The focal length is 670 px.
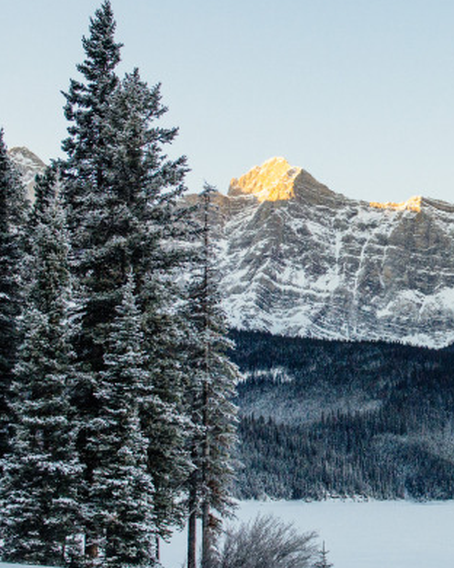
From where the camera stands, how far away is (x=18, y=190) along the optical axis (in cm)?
2778

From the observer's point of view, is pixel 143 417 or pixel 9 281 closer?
pixel 143 417

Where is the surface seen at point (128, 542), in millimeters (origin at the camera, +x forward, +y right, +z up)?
(19440, -2802, -7345)

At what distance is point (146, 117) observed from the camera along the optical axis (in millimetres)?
23798

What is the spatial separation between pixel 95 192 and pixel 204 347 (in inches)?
334

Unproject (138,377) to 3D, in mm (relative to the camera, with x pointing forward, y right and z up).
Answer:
(20584, -2683, -2850)

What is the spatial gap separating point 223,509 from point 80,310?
1086 centimetres

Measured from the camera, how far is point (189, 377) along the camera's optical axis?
25.5 meters

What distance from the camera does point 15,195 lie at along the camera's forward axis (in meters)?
27.5

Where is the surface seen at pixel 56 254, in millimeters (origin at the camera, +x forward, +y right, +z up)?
(21618, -5511, 962)

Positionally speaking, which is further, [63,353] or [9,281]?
[9,281]

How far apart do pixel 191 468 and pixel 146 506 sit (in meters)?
3.67

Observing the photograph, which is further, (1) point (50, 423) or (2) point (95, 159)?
(2) point (95, 159)

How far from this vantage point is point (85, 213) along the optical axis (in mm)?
23318

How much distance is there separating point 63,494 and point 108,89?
1472 centimetres

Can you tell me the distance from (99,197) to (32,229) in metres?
5.71

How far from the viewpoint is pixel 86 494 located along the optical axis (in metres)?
20.9

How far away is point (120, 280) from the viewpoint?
2278 cm

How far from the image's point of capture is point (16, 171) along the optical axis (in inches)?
1061

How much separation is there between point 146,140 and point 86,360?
25.7 feet

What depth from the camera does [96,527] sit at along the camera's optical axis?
19591 millimetres
